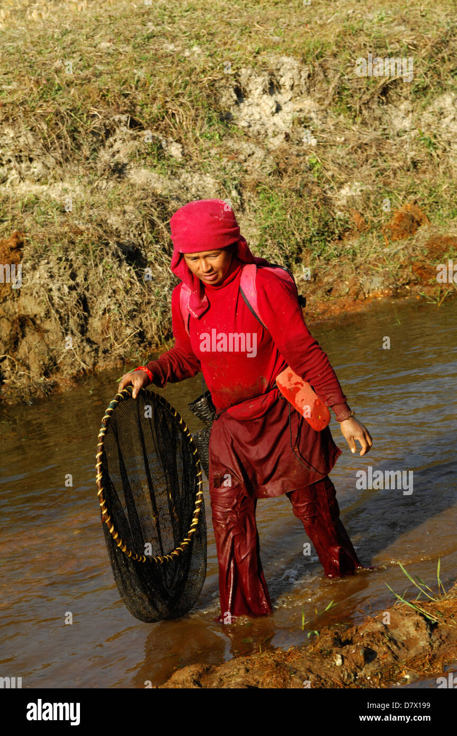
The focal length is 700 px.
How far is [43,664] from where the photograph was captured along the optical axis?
357 cm

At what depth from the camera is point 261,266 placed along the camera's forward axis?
350cm

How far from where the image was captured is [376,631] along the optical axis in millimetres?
3047

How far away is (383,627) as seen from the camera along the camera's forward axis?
306cm

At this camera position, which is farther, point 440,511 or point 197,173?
point 197,173

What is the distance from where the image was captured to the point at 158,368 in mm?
3697

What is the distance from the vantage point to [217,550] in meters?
3.56

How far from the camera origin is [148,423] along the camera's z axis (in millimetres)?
3967

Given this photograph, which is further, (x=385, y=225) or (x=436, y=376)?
(x=385, y=225)

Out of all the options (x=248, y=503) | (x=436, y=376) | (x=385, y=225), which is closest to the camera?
(x=248, y=503)

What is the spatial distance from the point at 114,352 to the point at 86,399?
1160mm

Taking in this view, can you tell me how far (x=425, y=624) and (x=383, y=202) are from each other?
33.5 feet

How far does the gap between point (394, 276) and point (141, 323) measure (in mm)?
4080

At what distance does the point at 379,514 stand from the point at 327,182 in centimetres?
868

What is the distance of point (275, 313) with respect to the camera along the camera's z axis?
10.8 feet

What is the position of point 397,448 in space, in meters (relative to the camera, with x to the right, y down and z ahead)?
(1.41, 0.67, 5.88)

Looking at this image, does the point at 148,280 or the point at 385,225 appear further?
the point at 385,225

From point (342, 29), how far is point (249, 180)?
4.61 metres

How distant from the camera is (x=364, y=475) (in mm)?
5500

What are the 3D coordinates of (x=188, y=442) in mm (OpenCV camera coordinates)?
(-233, 434, 4070)

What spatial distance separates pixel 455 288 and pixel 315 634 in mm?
8116

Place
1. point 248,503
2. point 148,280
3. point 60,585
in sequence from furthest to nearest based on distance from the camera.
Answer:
point 148,280
point 60,585
point 248,503
